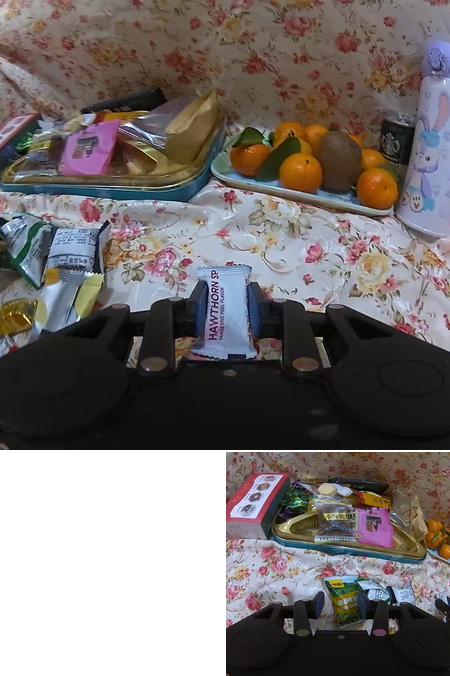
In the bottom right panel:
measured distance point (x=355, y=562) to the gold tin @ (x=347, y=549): 0.023 metres
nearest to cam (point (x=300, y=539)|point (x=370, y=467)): point (x=300, y=539)
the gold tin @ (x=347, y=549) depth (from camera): 0.195 metres
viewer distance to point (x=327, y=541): 0.181 metres
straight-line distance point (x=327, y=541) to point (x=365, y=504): 0.111 metres
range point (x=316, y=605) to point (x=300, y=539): 0.112 metres
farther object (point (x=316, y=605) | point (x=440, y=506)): point (x=440, y=506)
